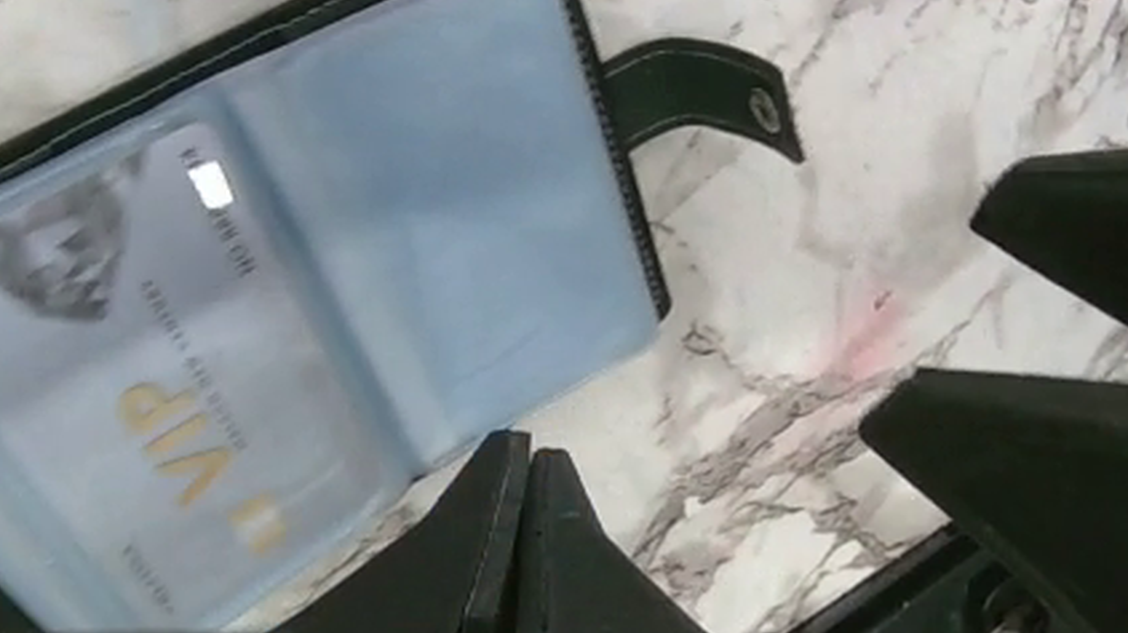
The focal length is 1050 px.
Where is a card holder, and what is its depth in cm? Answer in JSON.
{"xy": [121, 369], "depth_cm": 17.8}
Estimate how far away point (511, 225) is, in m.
0.21
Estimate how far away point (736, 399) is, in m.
0.29
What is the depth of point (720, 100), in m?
0.23
